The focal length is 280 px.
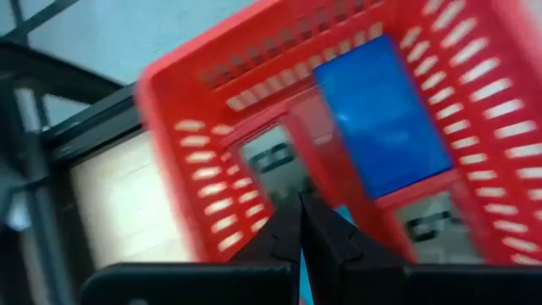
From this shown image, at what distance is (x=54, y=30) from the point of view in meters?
1.284

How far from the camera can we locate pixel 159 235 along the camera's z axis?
6.24 inches

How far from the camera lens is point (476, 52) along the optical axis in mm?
88

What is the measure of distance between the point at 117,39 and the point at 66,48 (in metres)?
0.290

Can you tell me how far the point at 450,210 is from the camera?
4.78 inches

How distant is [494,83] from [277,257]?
8.7 cm

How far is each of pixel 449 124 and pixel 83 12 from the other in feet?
5.252

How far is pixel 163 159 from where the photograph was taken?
91 millimetres

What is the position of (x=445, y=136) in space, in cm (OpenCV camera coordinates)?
(7.8, -0.8, 12.3)

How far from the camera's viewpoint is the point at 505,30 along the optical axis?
7.4 cm

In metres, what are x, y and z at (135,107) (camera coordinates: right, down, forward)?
(-0.076, -0.027, 0.152)

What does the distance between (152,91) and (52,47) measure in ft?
5.341

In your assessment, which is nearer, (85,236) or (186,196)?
(186,196)

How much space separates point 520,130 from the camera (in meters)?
0.084

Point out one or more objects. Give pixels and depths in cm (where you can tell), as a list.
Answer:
- light blue strip (342, 214)
- blue block (380, 110): 12.4 cm

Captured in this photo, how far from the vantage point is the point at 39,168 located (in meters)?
0.151

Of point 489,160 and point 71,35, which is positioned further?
point 71,35
